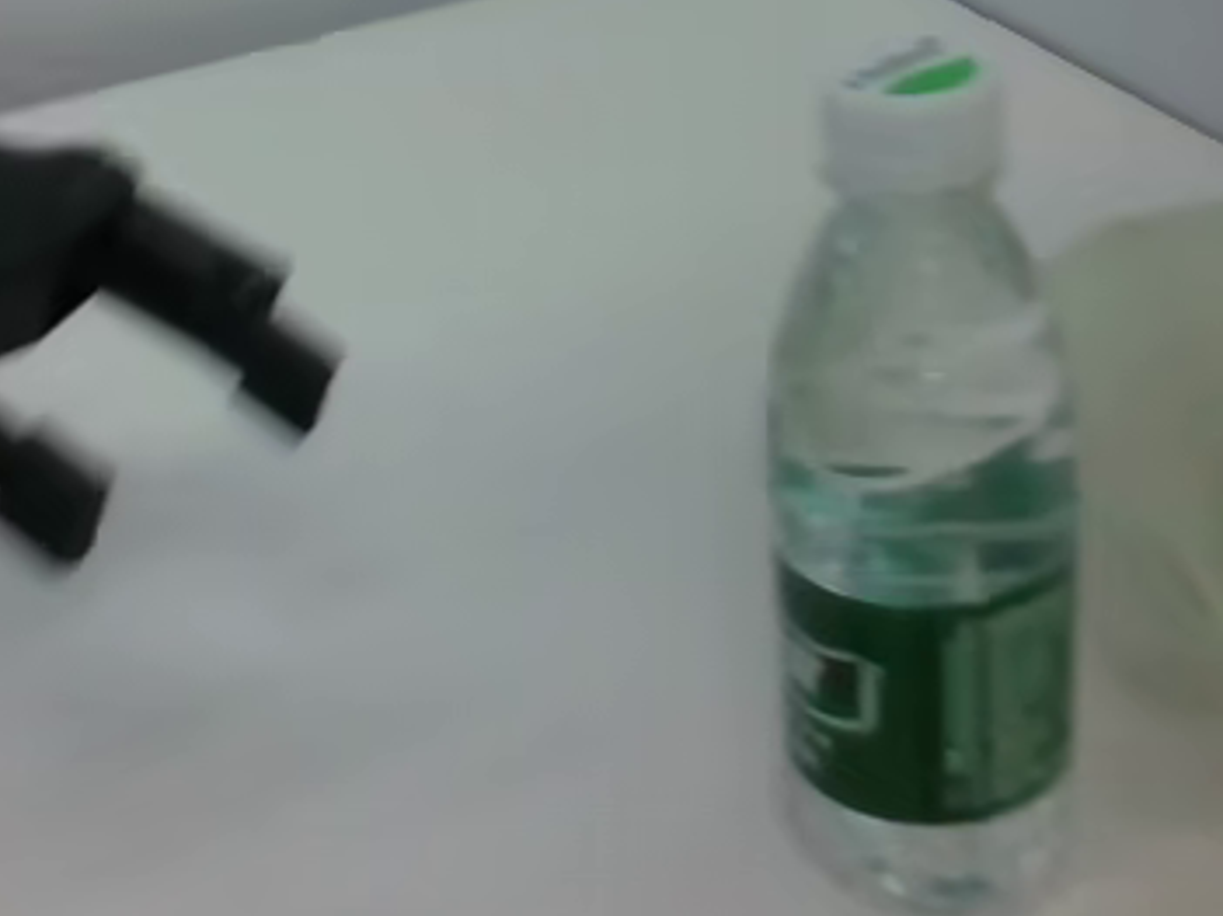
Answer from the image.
Hey, how wide's the bottle? Reply in plain English.
5.7 cm
Give me the range from the camera to the bottle. Reply in plain English.
Estimated at 38.3 cm.
